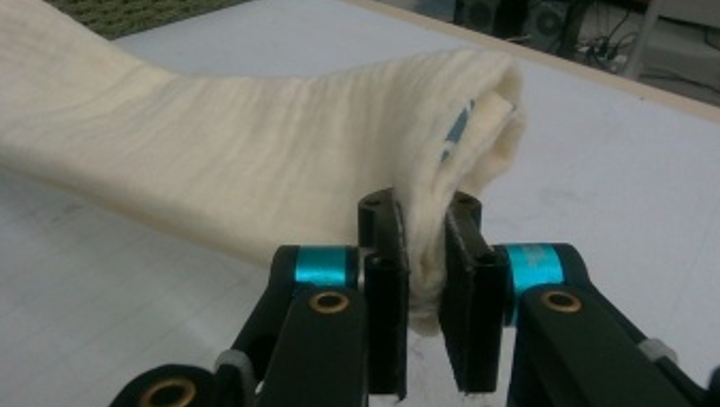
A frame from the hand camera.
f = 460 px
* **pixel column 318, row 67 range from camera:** 378 mm
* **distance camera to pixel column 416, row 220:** 98 mm
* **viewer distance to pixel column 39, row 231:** 231 mm
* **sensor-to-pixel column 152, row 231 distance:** 232 mm
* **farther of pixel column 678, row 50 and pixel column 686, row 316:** pixel column 678, row 50
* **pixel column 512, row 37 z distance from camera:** 1678 mm
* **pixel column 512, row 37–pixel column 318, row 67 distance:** 1508 mm
